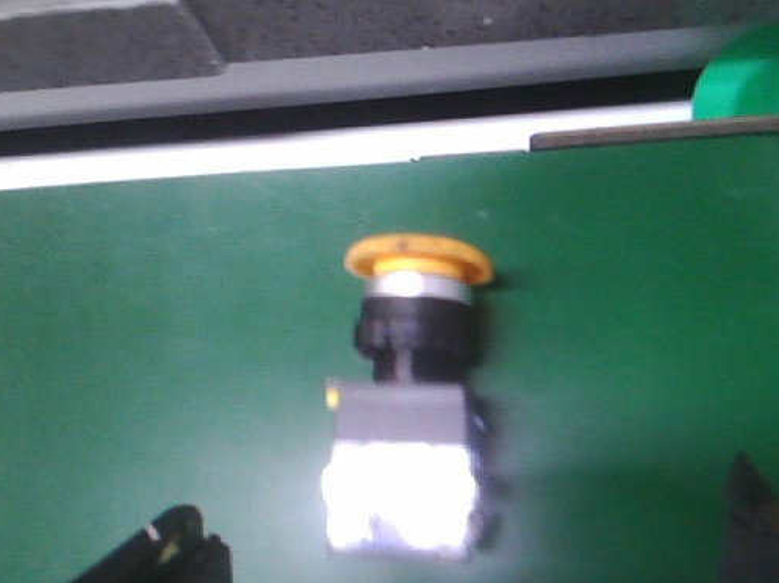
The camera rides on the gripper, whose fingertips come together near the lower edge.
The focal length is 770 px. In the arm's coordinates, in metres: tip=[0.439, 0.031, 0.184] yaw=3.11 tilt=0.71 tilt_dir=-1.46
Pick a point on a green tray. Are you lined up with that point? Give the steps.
Green tray: at (154, 330)
Going straight down, the gripper lands at: (513, 579)
Error right in the picture ≈ -0.100 m
Error up in the picture ≈ 0.071 m
Picture right, in the arm's axes = (cos(yaw), sin(yaw)) = (cos(3.11), sin(3.11)) = (-1.000, 0.032)
Picture up, in the arm's axes = (-sin(yaw), cos(yaw)) = (-0.032, -1.000)
Move = error right × picture right + error up × picture up = -0.100 × (-1.000, 0.032) + 0.071 × (-0.032, -1.000) = (0.098, -0.074) m
Goal = tip + move = (0.439, 0.031) + (0.098, -0.074) = (0.537, -0.043) m
Distance to move = √(0.098² + (-0.074)²) = 0.123 m
Lined up (within 0.02 m)? 0.123 ≥ 0.02, so no
